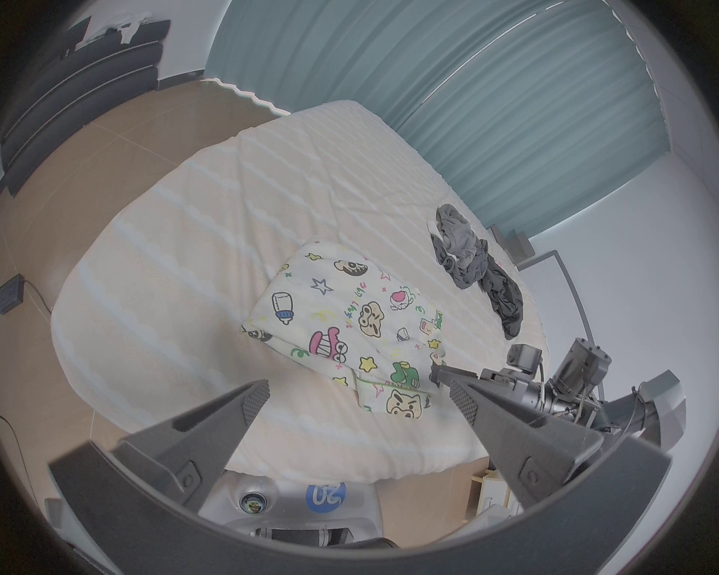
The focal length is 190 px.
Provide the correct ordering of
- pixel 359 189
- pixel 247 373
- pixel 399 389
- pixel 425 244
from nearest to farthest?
pixel 247 373 → pixel 399 389 → pixel 359 189 → pixel 425 244

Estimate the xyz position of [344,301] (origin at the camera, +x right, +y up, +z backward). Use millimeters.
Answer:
(-19, -18, -252)

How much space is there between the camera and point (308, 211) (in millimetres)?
331

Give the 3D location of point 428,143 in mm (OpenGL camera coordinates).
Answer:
(517, 1073, -1197)

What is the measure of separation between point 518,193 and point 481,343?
159.5 cm

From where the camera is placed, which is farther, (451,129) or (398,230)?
(451,129)

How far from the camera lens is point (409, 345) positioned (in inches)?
10.62

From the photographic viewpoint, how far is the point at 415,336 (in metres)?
0.313

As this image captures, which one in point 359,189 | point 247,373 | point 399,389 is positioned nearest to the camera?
point 247,373

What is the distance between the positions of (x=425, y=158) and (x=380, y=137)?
729mm

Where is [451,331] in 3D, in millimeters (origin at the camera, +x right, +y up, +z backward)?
(232, -112, -454)

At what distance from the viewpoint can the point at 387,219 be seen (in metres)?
0.478

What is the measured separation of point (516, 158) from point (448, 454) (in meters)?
1.855

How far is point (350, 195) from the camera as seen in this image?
42.6cm

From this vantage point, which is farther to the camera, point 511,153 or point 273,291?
point 511,153

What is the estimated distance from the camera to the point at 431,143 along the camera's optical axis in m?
1.191

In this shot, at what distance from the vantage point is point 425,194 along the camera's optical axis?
29.36 inches

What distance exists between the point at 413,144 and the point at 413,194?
952 millimetres

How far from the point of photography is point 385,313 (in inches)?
11.13

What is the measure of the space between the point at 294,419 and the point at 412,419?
20.0 cm

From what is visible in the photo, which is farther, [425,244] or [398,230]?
[425,244]

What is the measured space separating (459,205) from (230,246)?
1.241 meters

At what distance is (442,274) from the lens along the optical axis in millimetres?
542
